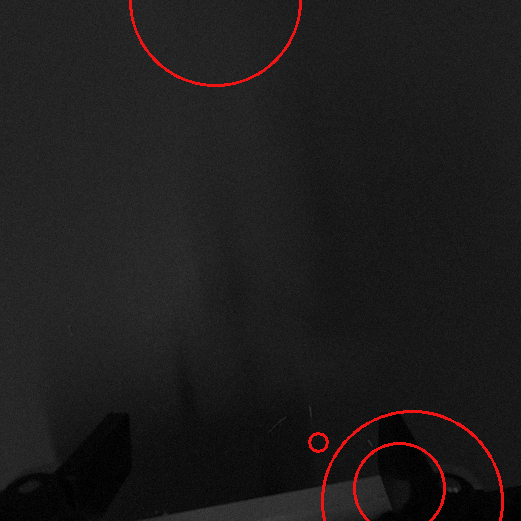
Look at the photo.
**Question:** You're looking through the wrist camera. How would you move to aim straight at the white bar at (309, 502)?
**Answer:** Right: 0.8 inches / down: 0.8 inches

